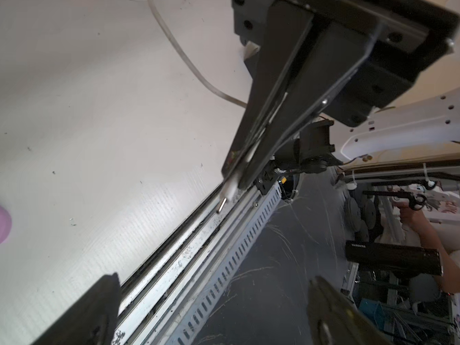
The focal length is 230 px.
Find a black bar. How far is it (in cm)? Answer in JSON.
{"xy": [392, 258], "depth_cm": 66.1}
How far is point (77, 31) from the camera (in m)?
0.290
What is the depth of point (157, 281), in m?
0.317
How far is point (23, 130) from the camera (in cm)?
24.2
